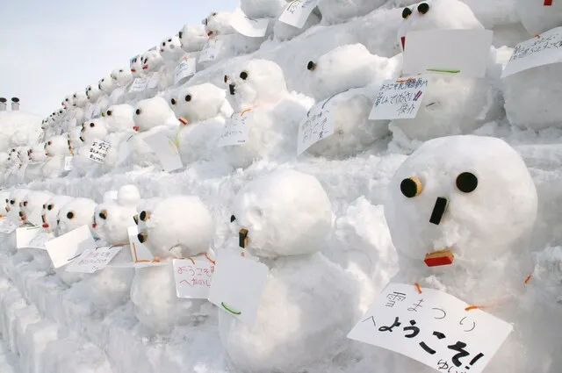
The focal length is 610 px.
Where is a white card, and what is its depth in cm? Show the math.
Location: (447, 52)
Edge pixels: (404, 53), (489, 51)
Span in the image = √((489 - 404)² + (53 - 51)²) = 85 px
Physical span ≈ 14.3 cm
Distance from the camera = focal length · physical span / span in the image = 610 · 14.3 / 85 = 102.6 cm
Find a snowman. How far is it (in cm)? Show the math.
Location: (168, 245)
Edge pixels: (159, 333), (182, 196)
Span in the image = √((182 - 159)² + (333 - 196)²) = 139 px
Physical span ≈ 26.3 cm
Distance from the camera = focal length · physical span / span in the image = 610 · 26.3 / 139 = 115.4 cm
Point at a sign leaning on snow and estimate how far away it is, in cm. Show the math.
Location: (399, 98)
Edge pixels: (369, 117), (428, 81)
Span in the image = √((428 - 369)² + (117 - 81)²) = 69 px
Physical span ≈ 12.3 cm
Distance from the camera = focal length · physical span / span in the image = 610 · 12.3 / 69 = 108.7 cm
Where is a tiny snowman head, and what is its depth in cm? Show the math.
Location: (460, 200)
Edge pixels: (385, 216), (534, 184)
Span in the image = √((534 - 385)² + (216 - 184)²) = 152 px
Physical span ≈ 18.9 cm
Distance from the camera = focal length · physical span / span in the image = 610 · 18.9 / 152 = 75.8 cm
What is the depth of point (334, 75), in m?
1.25
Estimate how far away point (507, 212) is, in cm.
74.6
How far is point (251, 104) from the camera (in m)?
1.41
